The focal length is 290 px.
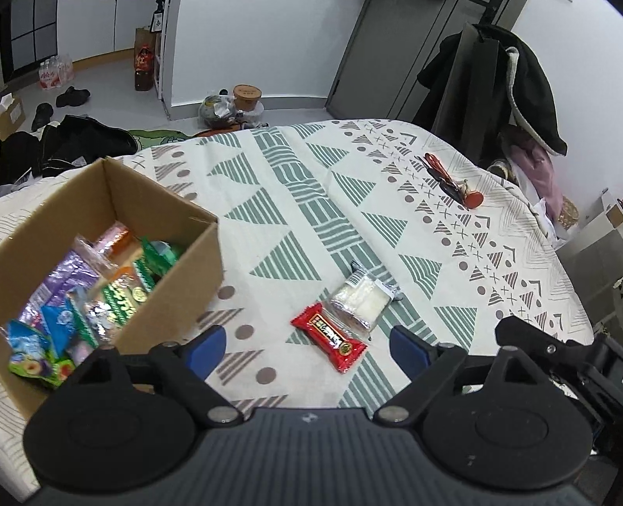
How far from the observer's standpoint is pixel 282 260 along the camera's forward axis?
32.6 centimetres

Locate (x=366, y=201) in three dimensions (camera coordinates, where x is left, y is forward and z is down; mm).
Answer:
(-82, 425, -78)

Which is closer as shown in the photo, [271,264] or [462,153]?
[271,264]

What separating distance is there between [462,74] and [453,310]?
0.63 metres

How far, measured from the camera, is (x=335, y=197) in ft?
1.34

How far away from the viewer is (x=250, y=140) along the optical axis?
44.2 cm

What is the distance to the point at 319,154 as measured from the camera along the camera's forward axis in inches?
18.29

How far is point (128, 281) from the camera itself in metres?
0.21

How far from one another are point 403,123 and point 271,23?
36.90 inches

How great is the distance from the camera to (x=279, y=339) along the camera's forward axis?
26.2 cm

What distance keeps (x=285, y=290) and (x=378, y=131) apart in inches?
17.21

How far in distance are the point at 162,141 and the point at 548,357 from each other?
1.34 m

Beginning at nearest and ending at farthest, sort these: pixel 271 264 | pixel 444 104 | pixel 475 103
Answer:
pixel 271 264 < pixel 475 103 < pixel 444 104

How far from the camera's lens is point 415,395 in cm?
6.6

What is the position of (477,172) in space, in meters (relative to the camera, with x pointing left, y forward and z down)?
(-0.364, 0.548, -0.179)

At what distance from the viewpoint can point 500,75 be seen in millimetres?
532

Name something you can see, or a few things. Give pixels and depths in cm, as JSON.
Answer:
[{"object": "white cake", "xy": [361, 298], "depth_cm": 29.2}, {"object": "open cardboard box", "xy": [188, 279], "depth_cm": 19.4}, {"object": "red tag", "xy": [474, 200], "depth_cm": 49.8}, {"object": "rack", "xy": [484, 93], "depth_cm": 52.9}, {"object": "red snack packet", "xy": [329, 336], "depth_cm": 26.6}]

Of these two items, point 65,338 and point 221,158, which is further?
point 221,158
